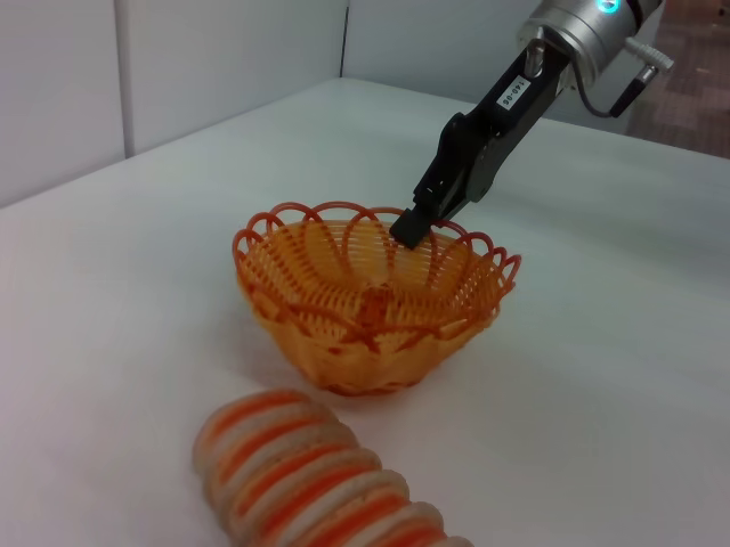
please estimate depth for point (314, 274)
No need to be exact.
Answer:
It's roughly 15 inches from the lens.
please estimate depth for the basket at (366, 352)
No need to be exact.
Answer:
It's roughly 12 inches from the lens.
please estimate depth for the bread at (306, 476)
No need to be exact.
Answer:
It's roughly 10 inches from the lens.
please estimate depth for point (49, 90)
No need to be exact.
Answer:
It's roughly 19 inches from the lens.
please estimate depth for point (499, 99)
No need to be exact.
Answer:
It's roughly 15 inches from the lens.
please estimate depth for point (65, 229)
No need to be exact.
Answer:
It's roughly 18 inches from the lens.
